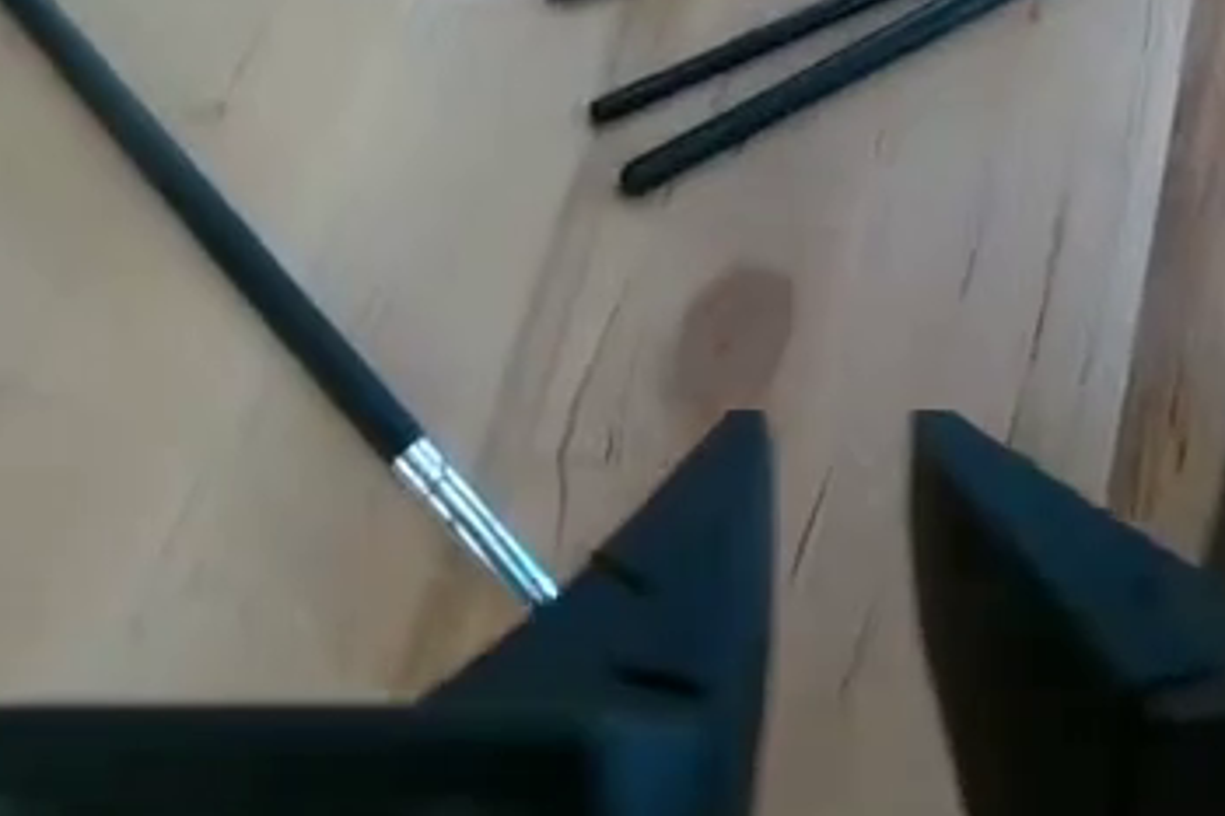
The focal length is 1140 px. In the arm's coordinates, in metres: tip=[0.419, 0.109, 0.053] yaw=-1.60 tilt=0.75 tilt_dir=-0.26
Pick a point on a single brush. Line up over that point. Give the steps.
Single brush: pixel (201, 222)
Spot straight below the gripper: (735, 528)
Error right in the picture ≈ -0.077 m
Error up in the picture ≈ 0.037 m
Picture right, in the arm's axes = (cos(yaw), sin(yaw)) = (cos(-1.60), sin(-1.60)) = (-0.029, -1.000)
Picture up, in the arm's axes = (-sin(yaw), cos(yaw)) = (1.000, -0.029)
Move = error right · picture right + error up · picture up = -0.077 · (-0.029, -1.000) + 0.037 · (1.000, -0.029) = (0.039, 0.076) m
New position = tip + move = (0.419, 0.109) + (0.039, 0.076) = (0.458, 0.185) m
Length of the move = √(0.039² + 0.076²) = 0.085 m
Lined up before moving (within 0.02 m)? 0.085 ≥ 0.02, so no
